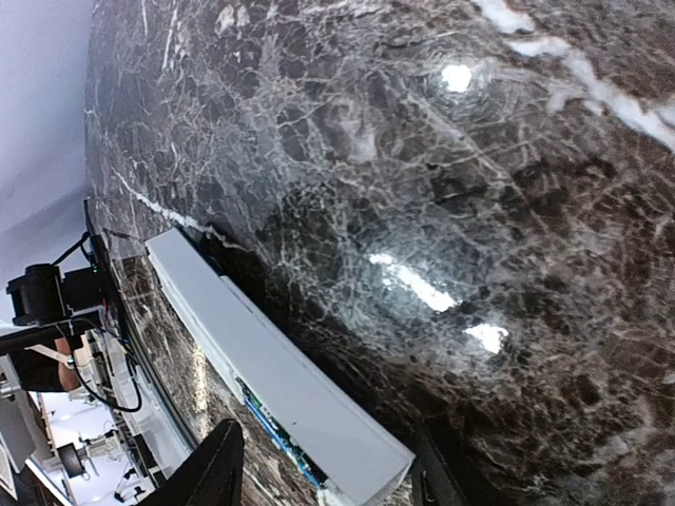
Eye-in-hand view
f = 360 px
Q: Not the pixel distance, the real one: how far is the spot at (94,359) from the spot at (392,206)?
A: About 1443 millimeters.
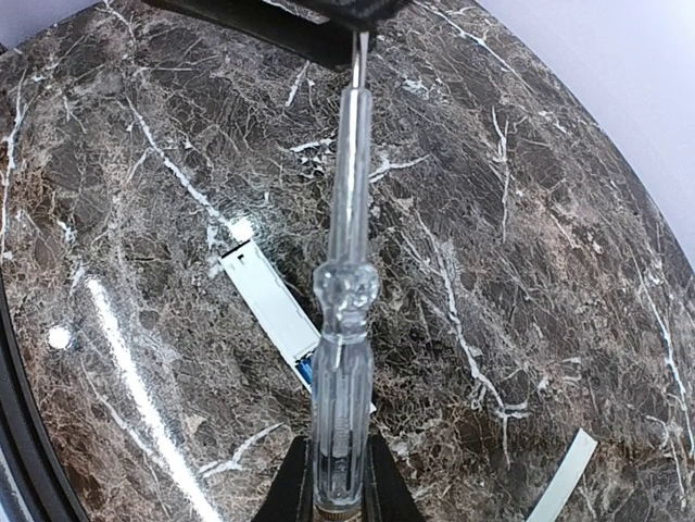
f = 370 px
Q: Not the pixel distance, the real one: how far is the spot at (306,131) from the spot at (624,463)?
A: About 457 millimeters.
